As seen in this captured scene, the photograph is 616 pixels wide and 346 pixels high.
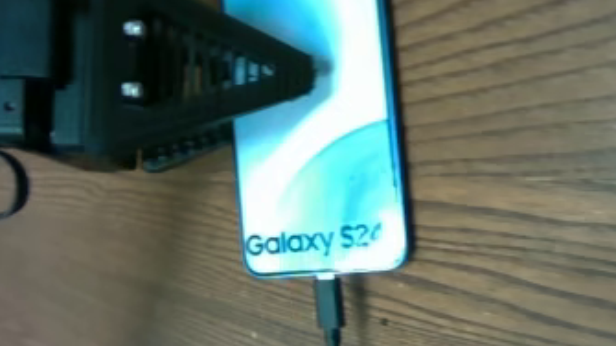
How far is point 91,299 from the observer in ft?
1.611

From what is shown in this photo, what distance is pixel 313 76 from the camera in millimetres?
246

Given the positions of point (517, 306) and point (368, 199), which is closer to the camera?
point (517, 306)

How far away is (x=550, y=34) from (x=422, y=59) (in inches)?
2.10

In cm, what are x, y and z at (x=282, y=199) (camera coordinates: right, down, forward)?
(-1.0, 1.2, 26.3)

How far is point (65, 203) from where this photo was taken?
1.723 ft

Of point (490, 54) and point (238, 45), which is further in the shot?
point (238, 45)

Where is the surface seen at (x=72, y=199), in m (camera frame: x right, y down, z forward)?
(-0.184, 0.022, 0.510)

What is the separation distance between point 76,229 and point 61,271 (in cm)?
5.9

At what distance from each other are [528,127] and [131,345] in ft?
1.118

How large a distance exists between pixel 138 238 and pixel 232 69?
0.213 m

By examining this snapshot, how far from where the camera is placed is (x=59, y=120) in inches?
8.92

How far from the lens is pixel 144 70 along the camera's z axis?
235mm

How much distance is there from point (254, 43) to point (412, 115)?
67mm

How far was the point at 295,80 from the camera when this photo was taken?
0.790 ft

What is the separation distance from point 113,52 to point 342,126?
0.285 feet

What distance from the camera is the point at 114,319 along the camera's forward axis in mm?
454

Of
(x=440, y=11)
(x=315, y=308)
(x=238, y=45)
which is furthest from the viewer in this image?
(x=315, y=308)

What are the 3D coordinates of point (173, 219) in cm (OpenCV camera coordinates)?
(-7.9, 2.9, 37.8)

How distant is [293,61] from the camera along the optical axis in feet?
0.786

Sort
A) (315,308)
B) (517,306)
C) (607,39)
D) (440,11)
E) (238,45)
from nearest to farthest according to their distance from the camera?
1. (607,39)
2. (517,306)
3. (440,11)
4. (238,45)
5. (315,308)

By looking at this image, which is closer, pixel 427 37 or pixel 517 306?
pixel 517 306

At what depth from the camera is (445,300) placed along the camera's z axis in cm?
21.5
